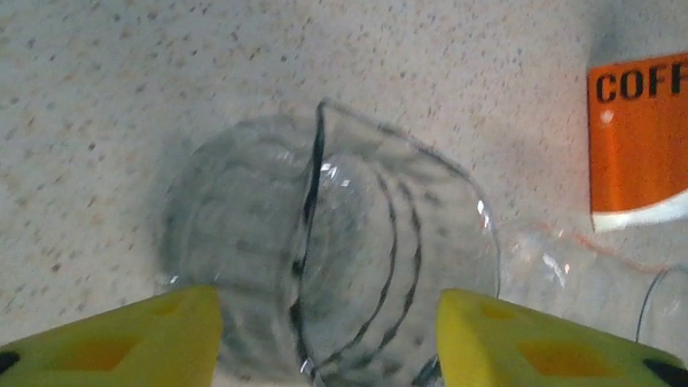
- Lateral shift needed to align the end effector with the orange coffee filter box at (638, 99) in inches? Tell me briefly.
- 8.7 inches to the right, roughly.
- Going 6.1 inches along the direction the fingers point: short of the orange coffee filter box still? Return a boolean.
- True
